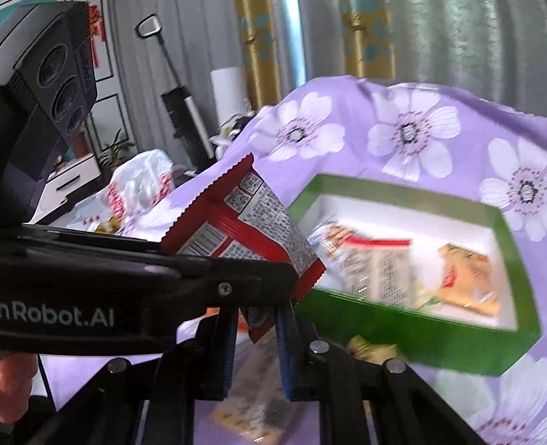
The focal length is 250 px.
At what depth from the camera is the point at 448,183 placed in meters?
0.44

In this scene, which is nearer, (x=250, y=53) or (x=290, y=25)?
(x=290, y=25)

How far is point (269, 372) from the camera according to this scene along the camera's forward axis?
175mm

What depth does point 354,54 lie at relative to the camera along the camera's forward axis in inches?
31.18

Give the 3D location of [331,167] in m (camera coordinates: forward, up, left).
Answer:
(0.518, 0.118, -0.123)

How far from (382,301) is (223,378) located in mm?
171

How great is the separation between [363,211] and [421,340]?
0.22m

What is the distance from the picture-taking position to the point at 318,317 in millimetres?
195

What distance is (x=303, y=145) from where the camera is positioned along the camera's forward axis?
0.62 metres

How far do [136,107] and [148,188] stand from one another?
1664mm

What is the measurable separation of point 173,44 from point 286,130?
4.321 ft

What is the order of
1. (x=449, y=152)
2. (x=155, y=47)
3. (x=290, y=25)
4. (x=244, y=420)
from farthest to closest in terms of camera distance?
(x=155, y=47)
(x=290, y=25)
(x=449, y=152)
(x=244, y=420)

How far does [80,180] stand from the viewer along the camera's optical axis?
1.59m

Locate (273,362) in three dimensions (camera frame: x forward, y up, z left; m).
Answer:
(0.184, -0.114, -0.001)

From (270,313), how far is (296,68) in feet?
3.65

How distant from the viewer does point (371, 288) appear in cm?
20.6

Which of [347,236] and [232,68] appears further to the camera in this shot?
[232,68]

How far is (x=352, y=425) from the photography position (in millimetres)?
44

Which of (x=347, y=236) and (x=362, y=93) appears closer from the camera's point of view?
(x=347, y=236)

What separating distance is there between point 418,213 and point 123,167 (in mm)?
825

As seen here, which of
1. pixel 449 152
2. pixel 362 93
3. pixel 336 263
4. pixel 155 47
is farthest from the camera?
pixel 155 47

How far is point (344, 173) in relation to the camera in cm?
49.4

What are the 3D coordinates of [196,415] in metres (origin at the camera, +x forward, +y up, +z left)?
(0.153, -0.156, 0.061)
